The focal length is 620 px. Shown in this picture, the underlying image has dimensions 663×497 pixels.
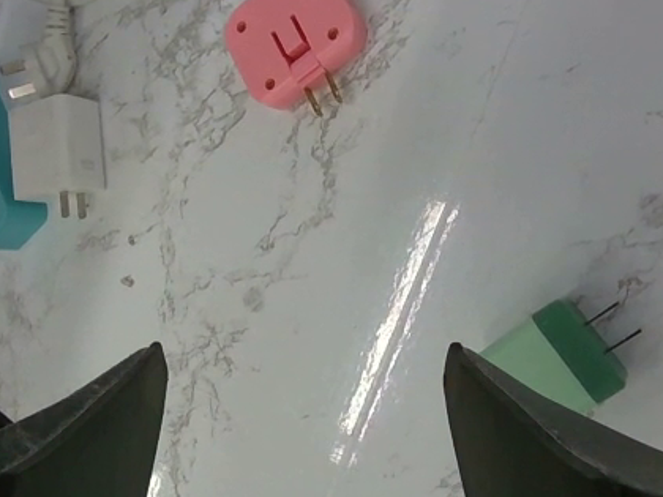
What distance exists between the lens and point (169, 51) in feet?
1.179

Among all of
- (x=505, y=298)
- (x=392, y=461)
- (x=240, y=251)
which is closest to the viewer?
(x=505, y=298)

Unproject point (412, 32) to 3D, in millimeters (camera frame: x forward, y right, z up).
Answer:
(293, 38, 100)

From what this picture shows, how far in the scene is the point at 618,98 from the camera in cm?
25.3

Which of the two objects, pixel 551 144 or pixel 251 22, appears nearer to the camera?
pixel 551 144

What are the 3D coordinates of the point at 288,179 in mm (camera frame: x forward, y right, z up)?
(322, -23, 36)

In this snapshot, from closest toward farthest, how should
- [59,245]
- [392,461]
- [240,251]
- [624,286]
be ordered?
[624,286], [392,461], [240,251], [59,245]

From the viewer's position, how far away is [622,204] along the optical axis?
25.2 cm

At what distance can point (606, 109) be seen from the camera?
0.255 m

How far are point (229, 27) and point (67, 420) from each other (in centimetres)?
26.5

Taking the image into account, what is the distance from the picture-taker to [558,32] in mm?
264

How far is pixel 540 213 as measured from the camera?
0.266m

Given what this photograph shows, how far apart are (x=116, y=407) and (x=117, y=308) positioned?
0.282 meters

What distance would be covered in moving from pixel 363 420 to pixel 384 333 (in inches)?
1.77

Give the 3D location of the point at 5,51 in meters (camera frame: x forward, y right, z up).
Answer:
(0.427, -0.228, 0.138)

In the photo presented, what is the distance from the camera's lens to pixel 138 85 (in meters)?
0.370

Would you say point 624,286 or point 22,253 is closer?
point 624,286

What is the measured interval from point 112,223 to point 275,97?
14.1 cm

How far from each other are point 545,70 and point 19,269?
1.161 ft

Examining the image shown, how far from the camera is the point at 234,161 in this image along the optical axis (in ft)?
1.108

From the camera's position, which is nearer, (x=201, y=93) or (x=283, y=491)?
(x=283, y=491)

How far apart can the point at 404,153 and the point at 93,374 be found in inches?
9.55

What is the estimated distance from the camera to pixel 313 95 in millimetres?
314
